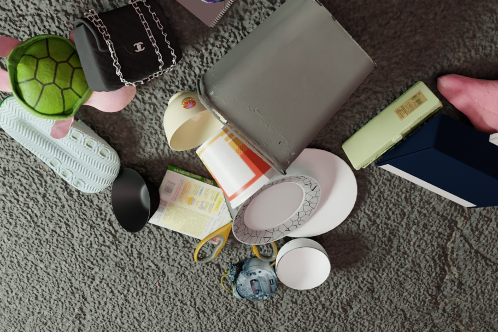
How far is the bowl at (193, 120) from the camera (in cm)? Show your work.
Endpoints: (170, 98), (205, 141)
Real size: about 9.9 cm
Size in pixels = sqrt((205 - 170)^2 + (141 - 98)^2) = 55 px
Focal length: about 500 px
Depth = focal length * real size / size in pixels = 500 * 9.9 / 55 = 90.0 cm
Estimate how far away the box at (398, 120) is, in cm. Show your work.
Endpoints: (349, 160), (432, 92)
Real size: about 19.8 cm
Size in pixels = sqrt((432 - 349)^2 + (160 - 92)^2) = 107 px
Depth = focal length * real size / size in pixels = 500 * 19.8 / 107 = 92.5 cm
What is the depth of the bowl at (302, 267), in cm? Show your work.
Endpoints: (275, 263), (330, 263)
Real size: about 11.5 cm
Size in pixels = 330 - 275 = 55 px
Depth = focal length * real size / size in pixels = 500 * 11.5 / 55 = 104.5 cm
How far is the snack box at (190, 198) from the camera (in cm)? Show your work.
Endpoints: (160, 195), (231, 218)
Real size: about 15.1 cm
Size in pixels = sqrt((231 - 160)^2 + (218 - 195)^2) = 75 px
Depth = focal length * real size / size in pixels = 500 * 15.1 / 75 = 100.7 cm
